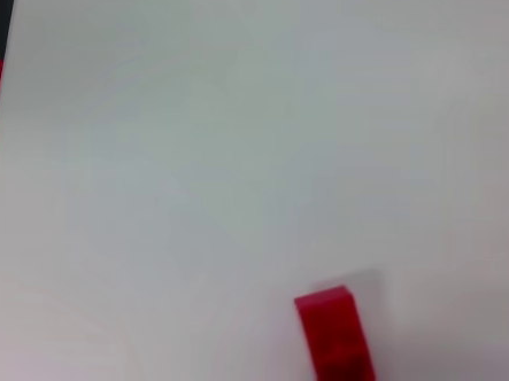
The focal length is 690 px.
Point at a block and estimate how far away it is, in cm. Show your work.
Position in the image: (336, 333)
Edges: (308, 346), (363, 331)
Apparent span = sqrt((363 - 308)**2 + (346 - 331)**2) = 57 px
Physical span ~ 1.6 cm
Depth = focal length * physical span / apparent span = 690 * 1.6 / 57 = 19.4 cm
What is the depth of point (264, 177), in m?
0.217
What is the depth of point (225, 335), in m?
0.206
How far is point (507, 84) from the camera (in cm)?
21.9
